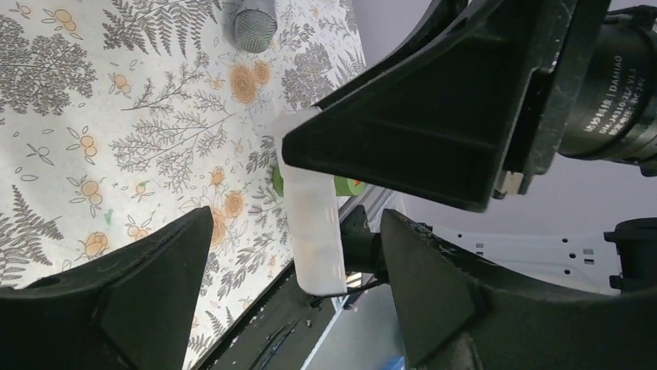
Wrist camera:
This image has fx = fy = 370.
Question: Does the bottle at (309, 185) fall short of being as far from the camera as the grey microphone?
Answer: yes

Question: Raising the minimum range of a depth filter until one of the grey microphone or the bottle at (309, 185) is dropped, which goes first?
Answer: the bottle

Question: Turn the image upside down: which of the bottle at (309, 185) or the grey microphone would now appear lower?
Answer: the grey microphone

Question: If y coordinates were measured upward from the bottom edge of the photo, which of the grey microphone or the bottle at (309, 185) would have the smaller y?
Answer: the bottle

